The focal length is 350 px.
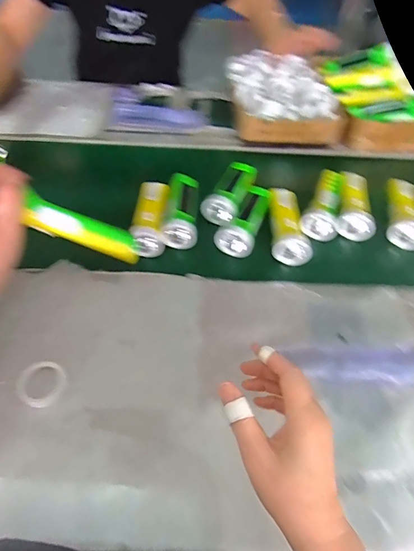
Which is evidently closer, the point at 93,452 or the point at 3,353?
the point at 93,452

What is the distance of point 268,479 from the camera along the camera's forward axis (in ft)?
0.828

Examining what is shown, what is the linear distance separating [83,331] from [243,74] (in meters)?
0.657

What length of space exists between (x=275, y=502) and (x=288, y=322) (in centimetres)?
26.0

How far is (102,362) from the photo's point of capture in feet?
1.484

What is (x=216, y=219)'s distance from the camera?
2.001 feet

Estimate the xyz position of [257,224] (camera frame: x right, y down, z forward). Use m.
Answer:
(0.086, -0.088, 0.591)

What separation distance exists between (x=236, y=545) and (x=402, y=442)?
8.56 inches

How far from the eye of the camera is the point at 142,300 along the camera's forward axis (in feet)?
1.677

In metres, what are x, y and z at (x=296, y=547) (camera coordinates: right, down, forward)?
(0.062, 0.189, 0.239)

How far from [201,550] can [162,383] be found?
0.573 feet

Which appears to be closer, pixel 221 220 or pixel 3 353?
pixel 3 353

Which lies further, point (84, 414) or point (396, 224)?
point (396, 224)

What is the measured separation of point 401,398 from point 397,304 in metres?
0.133

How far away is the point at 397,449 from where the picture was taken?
39.4cm

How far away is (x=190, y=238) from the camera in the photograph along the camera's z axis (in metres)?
0.586

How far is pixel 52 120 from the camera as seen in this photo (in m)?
0.774

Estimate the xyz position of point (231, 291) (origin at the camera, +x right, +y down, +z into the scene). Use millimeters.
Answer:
(36, 23, 508)

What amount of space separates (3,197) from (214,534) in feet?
1.301

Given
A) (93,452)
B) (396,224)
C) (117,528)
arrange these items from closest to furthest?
(117,528)
(93,452)
(396,224)

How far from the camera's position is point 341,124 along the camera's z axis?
2.205ft

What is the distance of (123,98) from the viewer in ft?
2.778

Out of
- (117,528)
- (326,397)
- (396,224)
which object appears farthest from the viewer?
(396,224)
